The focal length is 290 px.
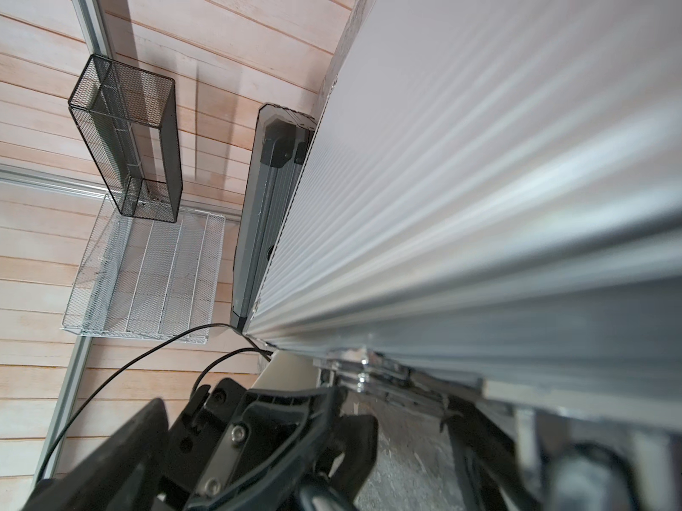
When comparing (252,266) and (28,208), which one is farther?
(28,208)

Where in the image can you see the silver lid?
[493,177]

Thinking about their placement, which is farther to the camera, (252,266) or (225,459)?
(252,266)

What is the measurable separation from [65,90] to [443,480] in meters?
0.821

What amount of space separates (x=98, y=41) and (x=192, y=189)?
16.17 inches

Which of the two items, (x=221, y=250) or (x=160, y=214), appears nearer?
(x=160, y=214)

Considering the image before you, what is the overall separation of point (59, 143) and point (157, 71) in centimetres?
37.0

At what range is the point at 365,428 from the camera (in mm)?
102

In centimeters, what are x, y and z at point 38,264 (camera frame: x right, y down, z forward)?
(-78.4, 2.3, 65.7)

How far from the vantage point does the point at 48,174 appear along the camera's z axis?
0.700 metres

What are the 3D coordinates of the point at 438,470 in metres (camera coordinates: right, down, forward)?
(0.055, 0.117, 0.174)

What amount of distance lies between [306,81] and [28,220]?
2.660 ft

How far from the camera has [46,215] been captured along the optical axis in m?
0.695

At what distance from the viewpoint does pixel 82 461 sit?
62mm

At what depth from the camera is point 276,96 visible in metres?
0.560

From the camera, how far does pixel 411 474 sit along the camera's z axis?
193 millimetres

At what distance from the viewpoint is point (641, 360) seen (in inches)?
1.29

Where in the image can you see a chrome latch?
(364, 371)

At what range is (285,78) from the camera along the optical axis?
52.8 cm
